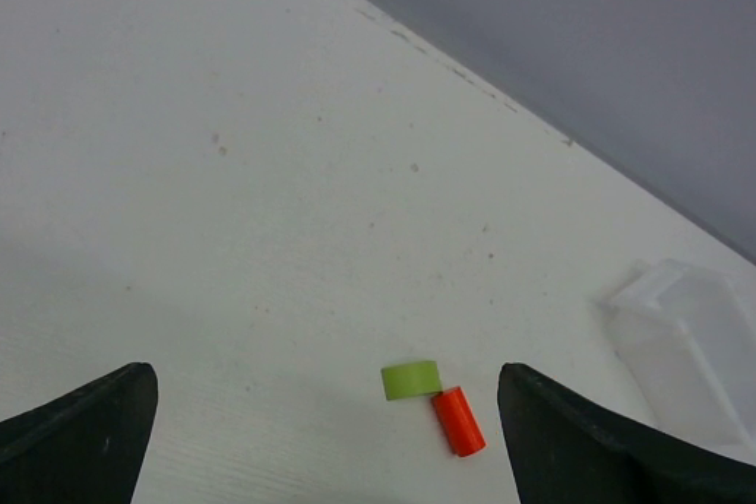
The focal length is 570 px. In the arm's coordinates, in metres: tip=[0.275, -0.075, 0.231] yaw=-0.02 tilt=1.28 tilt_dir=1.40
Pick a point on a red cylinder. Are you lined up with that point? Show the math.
Red cylinder: at (452, 408)
Going straight down, the gripper lands at: (158, 488)
Gap right in the picture ≈ 0.211 m
Gap up in the picture ≈ 0.068 m
Picture right, in the arm's axes = (cos(yaw), sin(yaw)) = (cos(-0.02), sin(-0.02)) = (1.000, -0.020)
Picture up, in the arm's axes = (-sin(yaw), cos(yaw)) = (0.020, 1.000)
Move = gap right × picture right + gap up × picture up = 0.211 × (1.000, -0.020) + 0.068 × (0.020, 1.000) = (0.212, 0.064) m
Target = tip + move = (0.275, -0.075) + (0.212, 0.064) = (0.487, -0.011) m
Length of the move = √(0.212² + 0.064²) = 0.221 m
Lined up (within 0.02 m)? 0.221 ≥ 0.02, so no
